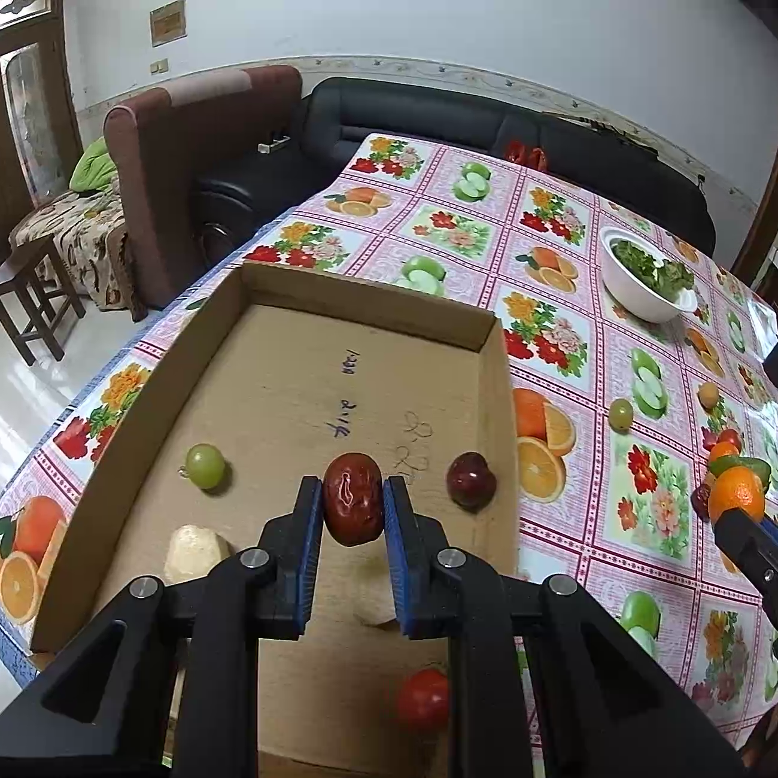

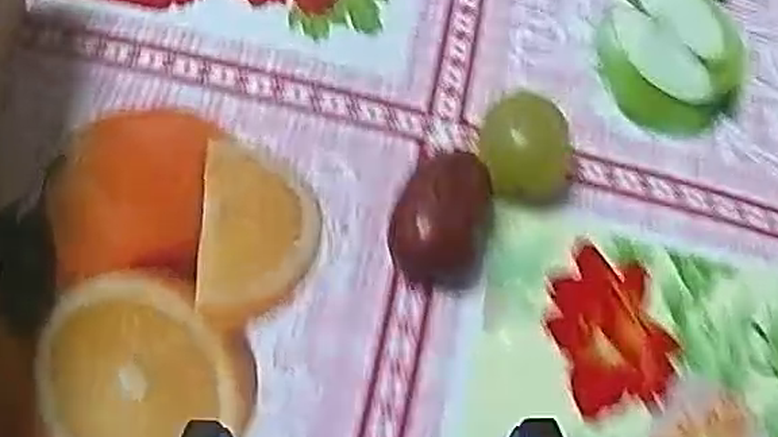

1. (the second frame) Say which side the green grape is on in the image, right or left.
Right.
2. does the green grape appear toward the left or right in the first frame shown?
Left.
